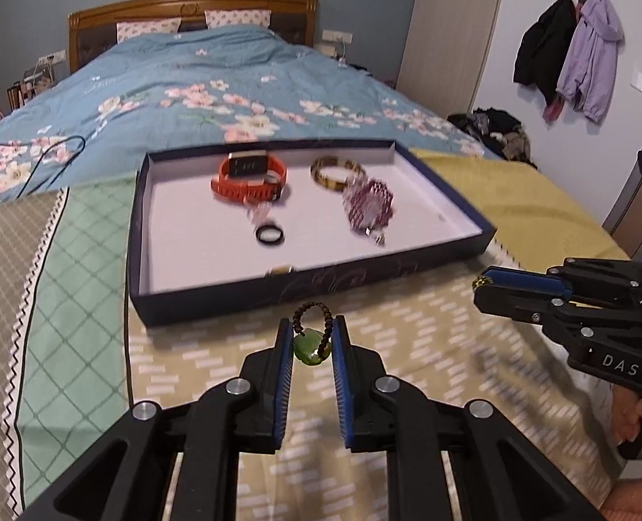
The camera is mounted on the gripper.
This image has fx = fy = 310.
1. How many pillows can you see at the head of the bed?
Two pillows.
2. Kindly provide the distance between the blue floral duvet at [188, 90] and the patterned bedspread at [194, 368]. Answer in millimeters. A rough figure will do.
About 750mm.
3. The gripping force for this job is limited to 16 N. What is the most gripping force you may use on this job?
I may use up to 16 N of gripping force.
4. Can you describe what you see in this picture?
A gripper holds a dark beaded loop with a green piece in front of a shallow dark-edged tray of jewellery and a red-banded watch, on a bed with patterned covers.
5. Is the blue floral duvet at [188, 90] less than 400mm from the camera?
No
